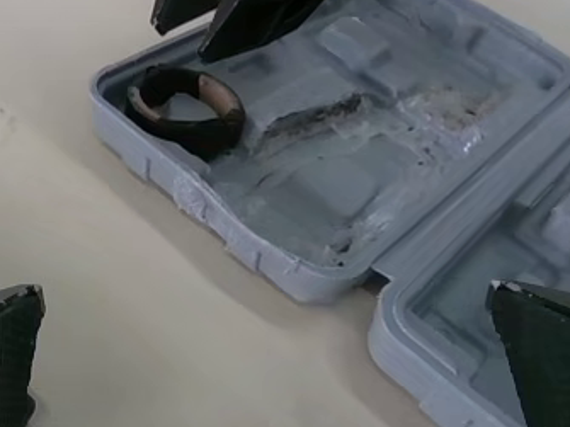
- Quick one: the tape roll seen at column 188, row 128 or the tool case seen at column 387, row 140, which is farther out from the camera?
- The tool case
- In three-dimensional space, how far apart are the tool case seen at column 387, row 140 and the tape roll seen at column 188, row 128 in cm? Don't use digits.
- Eight centimetres
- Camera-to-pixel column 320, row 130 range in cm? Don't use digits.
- Twenty-seven centimetres
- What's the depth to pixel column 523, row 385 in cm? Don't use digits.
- Ten centimetres
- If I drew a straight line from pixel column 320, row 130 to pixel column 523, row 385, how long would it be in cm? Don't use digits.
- Eighteen centimetres
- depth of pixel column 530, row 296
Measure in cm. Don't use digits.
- Nine centimetres
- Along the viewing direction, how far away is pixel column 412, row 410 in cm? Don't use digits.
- Twenty centimetres
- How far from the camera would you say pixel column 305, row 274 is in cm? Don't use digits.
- Twenty centimetres
